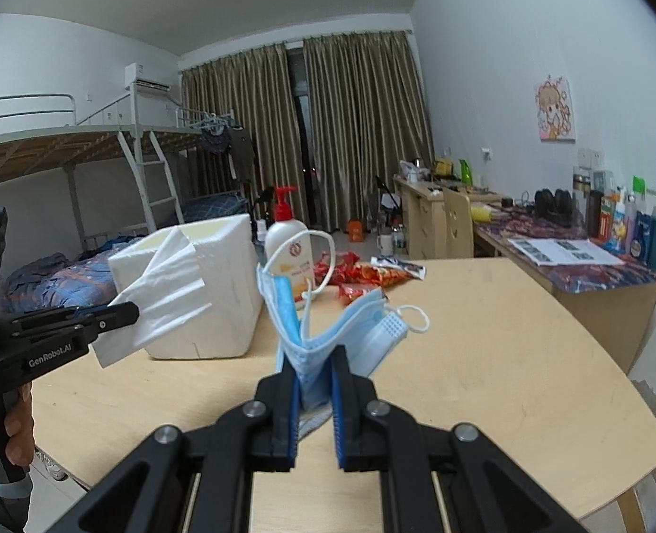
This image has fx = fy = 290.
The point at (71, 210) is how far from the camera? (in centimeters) Around 180.2 centimeters
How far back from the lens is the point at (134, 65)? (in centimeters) Around 214.8 centimeters
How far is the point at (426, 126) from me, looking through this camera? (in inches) Around 125.1 inches
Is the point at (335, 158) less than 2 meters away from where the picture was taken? No
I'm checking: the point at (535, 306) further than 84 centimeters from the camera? No
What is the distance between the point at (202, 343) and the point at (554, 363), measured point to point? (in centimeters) Around 45.6 centimeters
